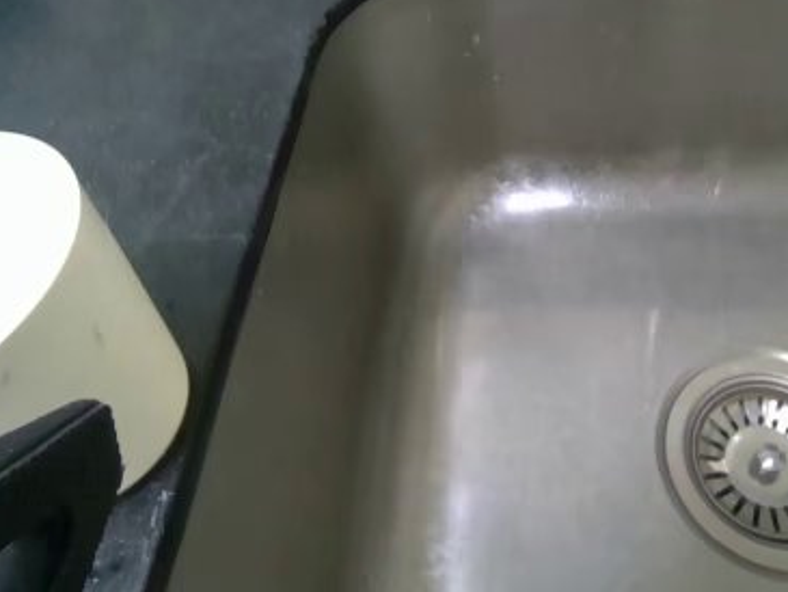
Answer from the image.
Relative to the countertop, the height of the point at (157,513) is 0.0 inches.
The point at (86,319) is 2.6 inches above the countertop.
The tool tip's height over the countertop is 3.9 inches.
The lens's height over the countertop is 7.7 inches.
